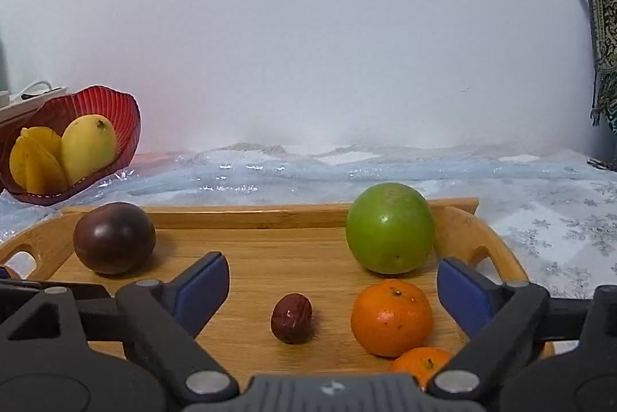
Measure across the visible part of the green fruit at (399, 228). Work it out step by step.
Real size ~ 5.6 cm
Edges: (345, 228), (434, 228)
Size in the image = 434 - 345 = 89 px
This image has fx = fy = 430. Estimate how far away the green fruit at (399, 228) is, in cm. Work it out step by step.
Depth = focal length * real size / size in the image = 430 * 5.6 / 89 = 27.1 cm
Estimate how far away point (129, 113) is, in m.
0.521
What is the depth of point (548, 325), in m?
0.084
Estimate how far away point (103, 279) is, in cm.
27.4
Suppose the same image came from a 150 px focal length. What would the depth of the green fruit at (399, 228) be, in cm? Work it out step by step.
Depth = focal length * real size / size in the image = 150 * 5.6 / 89 = 9.4 cm
